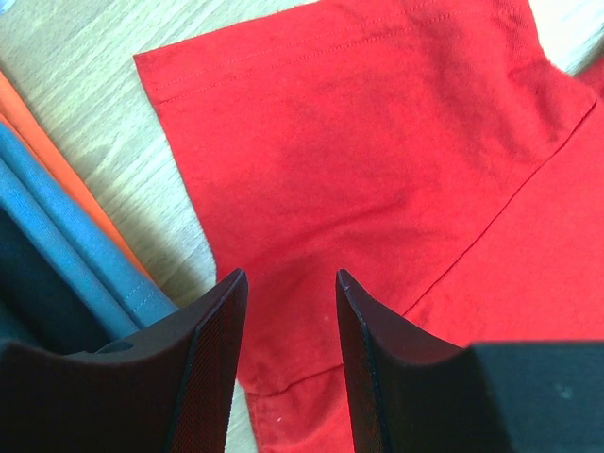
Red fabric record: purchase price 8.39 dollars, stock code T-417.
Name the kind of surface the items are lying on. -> A light, wood-grain surface
does the point at [377, 142] fall within 0.1 m of gripper tips
Reply YES or NO. -> YES
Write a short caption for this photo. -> A robot gripper hovers over a piece of red fabric, with blue and orange items to the left.
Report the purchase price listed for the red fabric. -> The red fabric's listed purchase price is 8.39 dollars.
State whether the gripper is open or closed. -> Open
